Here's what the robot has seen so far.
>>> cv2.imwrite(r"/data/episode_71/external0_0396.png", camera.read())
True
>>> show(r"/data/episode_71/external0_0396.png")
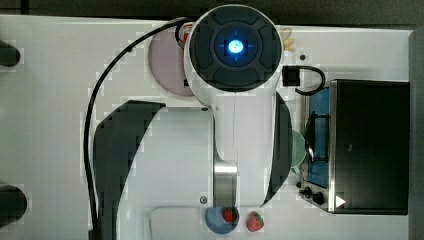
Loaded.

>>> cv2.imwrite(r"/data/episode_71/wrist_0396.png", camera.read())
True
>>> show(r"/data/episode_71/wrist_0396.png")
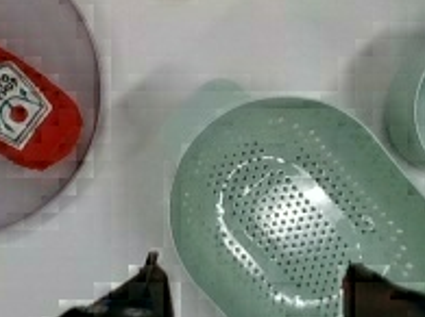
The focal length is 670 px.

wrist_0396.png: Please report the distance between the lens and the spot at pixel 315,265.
about 551 mm
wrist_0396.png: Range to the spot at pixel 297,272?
about 550 mm
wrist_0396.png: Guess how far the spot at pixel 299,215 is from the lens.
about 551 mm
